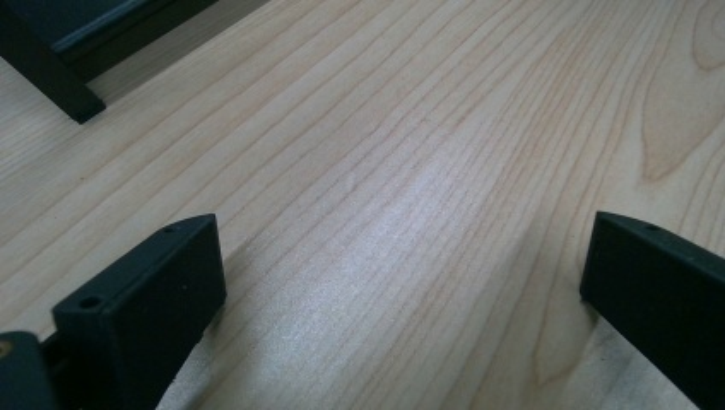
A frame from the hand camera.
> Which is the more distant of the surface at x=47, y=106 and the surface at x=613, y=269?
the surface at x=47, y=106
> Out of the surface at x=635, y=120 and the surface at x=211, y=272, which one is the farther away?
the surface at x=635, y=120
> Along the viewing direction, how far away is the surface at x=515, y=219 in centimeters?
~10.1 centimeters
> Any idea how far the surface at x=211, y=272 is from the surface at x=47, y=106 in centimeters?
~10.2 centimeters
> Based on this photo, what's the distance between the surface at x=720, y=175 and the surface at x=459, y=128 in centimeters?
~7.4 centimeters
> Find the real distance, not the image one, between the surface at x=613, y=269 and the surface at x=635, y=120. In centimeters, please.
~6.5 centimeters
